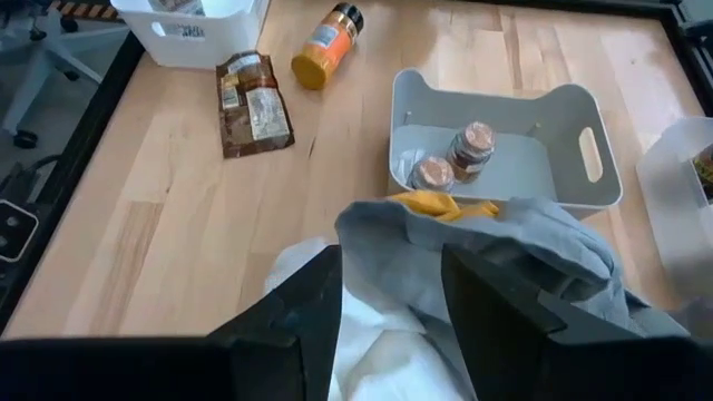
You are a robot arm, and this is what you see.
Estimate, in the real 3D scene, the distance from the spot at [460, 162] to the spot at [269, 314].
Answer: Approximately 12.7 inches
nearer the camera? the spot at [460, 162] or the spot at [110, 77]
Answer: The spot at [460, 162]
What's the z-distance of the spot at [147, 165] from the camera?
Answer: Approximately 15.0 inches
The spot at [176, 128] vs the spot at [428, 306]: how much deeper into the scene is the first?
Answer: Approximately 8.5 inches
Would you say the spot at [286, 109] is behind the spot at [269, 314], depth-wise, from the camera's view?
Answer: Yes
